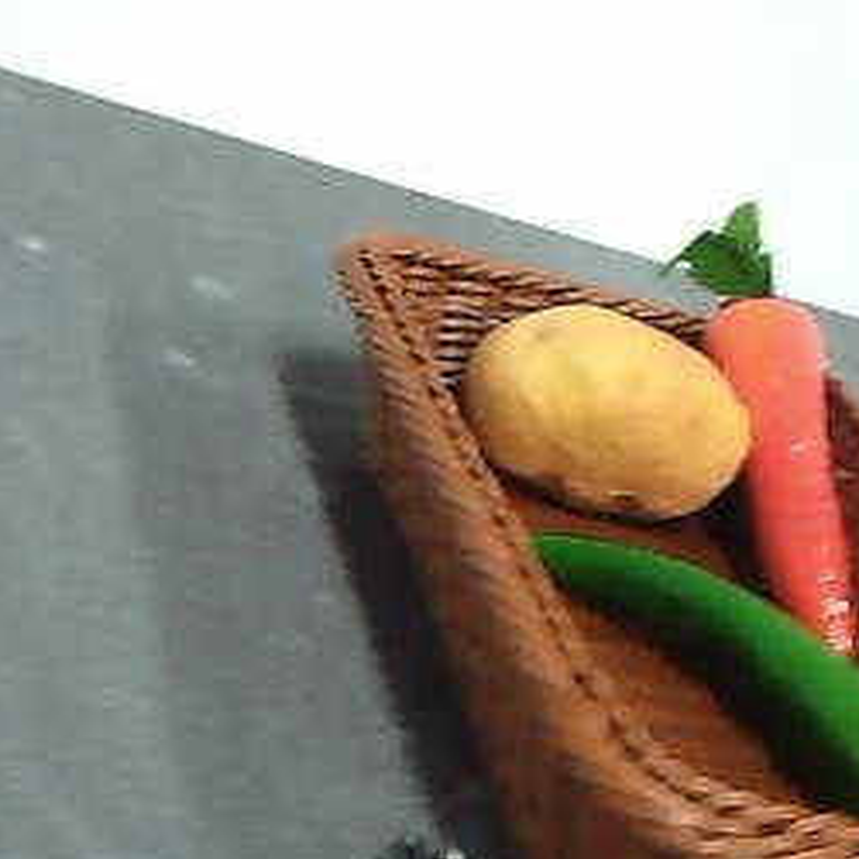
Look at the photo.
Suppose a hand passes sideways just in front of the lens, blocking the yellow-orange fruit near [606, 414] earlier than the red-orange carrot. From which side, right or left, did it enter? left
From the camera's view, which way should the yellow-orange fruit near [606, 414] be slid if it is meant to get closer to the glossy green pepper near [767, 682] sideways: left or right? right
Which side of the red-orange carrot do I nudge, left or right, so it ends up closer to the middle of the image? right
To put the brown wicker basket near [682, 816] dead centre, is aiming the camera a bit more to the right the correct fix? yes
